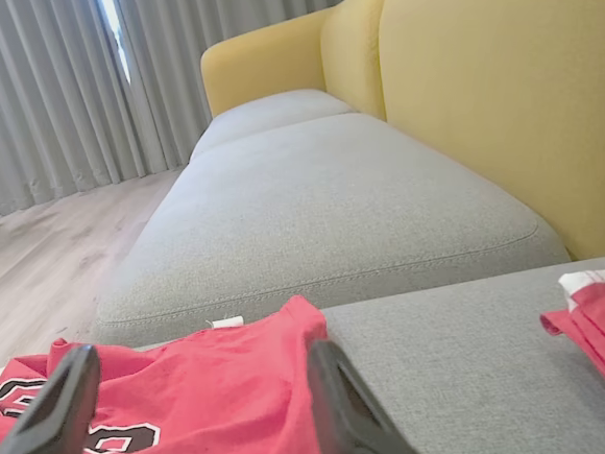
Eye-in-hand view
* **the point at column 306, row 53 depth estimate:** 272.0 centimetres
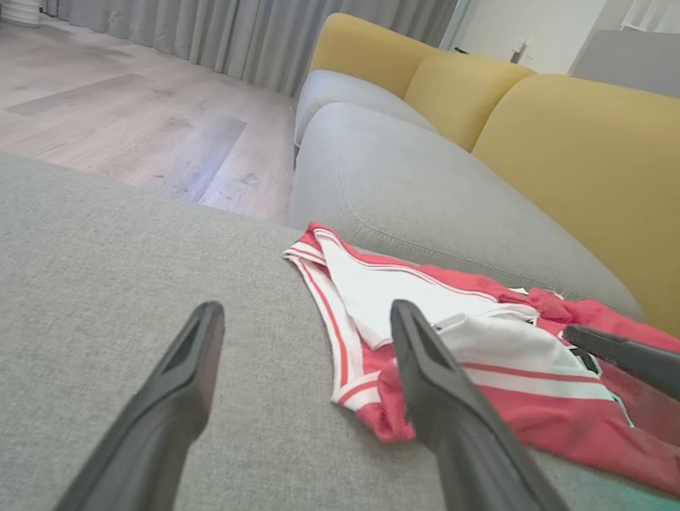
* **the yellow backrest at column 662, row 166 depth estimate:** 85.8 centimetres
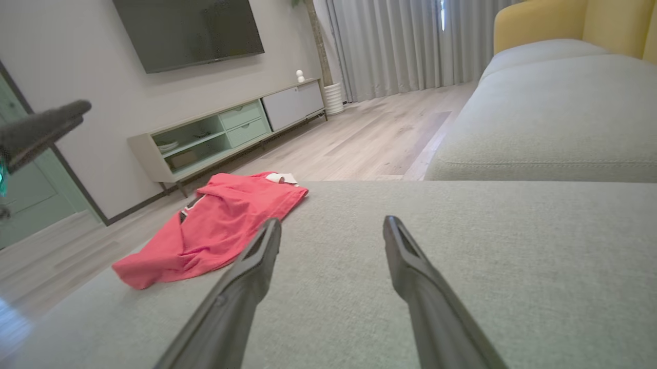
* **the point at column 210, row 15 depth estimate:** 210.2 centimetres
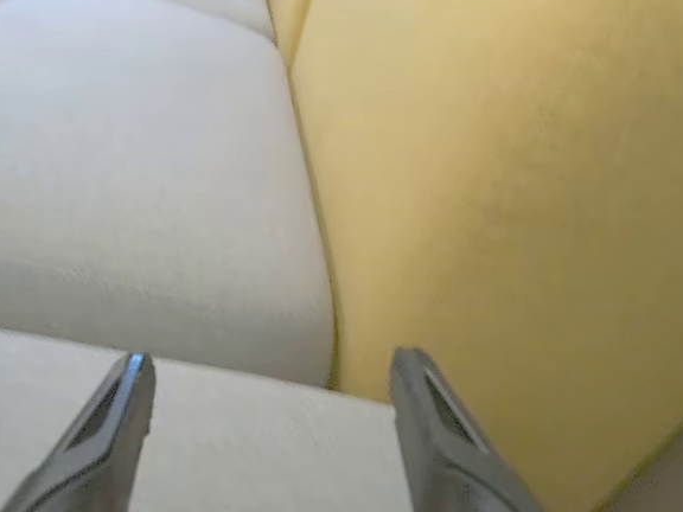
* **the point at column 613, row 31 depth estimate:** 39.3 centimetres
